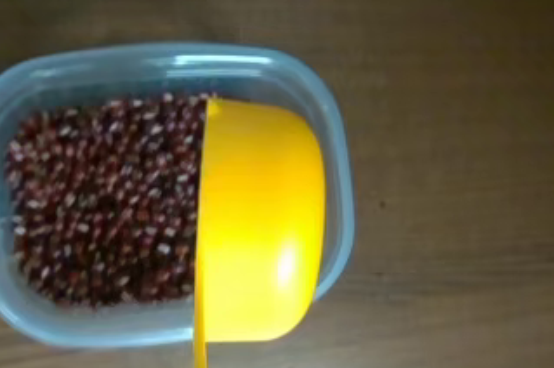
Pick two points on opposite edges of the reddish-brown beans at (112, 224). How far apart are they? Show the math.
True size ≈ 8.8 cm
Edge pixels: (102, 105), (120, 302)
Size in the image = sqrt((120 - 102)^2 + (302 - 105)^2) = 198 px
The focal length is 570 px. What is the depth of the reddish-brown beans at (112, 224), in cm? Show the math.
Distance from the camera = focal length * true size / size in the image = 570 * 8.8 / 198 = 25.3 cm
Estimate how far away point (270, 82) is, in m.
0.25
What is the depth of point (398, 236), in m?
0.34
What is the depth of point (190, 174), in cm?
25.7
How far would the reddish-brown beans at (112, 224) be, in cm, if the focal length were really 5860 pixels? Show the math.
Distance from the camera = focal length * true size / size in the image = 5860 * 8.8 / 198 = 260.4 cm
